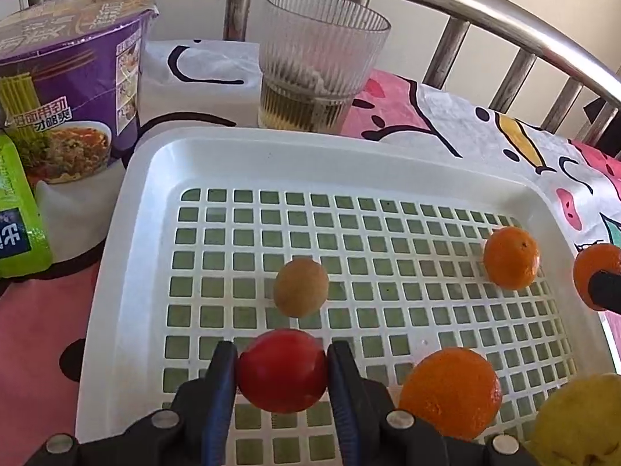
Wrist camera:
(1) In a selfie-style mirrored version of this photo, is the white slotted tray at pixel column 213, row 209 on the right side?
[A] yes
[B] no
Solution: [A] yes
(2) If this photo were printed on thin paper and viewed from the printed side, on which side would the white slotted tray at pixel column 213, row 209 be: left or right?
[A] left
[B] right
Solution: [A] left
